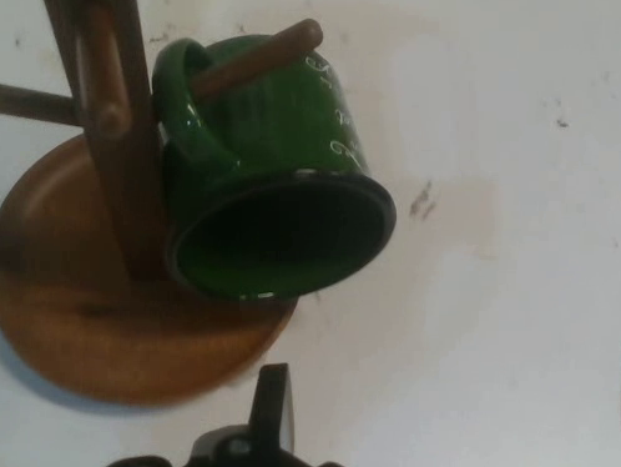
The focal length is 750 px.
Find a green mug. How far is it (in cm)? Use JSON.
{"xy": [276, 206], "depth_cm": 33.4}
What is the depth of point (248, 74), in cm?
24.9
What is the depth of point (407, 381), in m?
0.375
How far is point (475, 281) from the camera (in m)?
0.400
